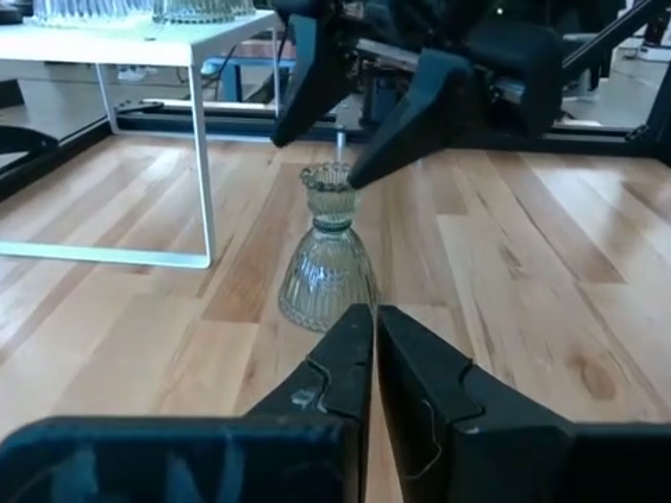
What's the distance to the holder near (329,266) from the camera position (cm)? 27.7
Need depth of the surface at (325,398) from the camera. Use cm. 6.3
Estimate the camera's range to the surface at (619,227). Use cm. 43.0
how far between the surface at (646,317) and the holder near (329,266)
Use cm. 22.7
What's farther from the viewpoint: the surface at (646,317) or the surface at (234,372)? surface at (646,317)
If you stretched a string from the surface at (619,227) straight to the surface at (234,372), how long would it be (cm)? 38.3
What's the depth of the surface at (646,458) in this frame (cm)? 3.5
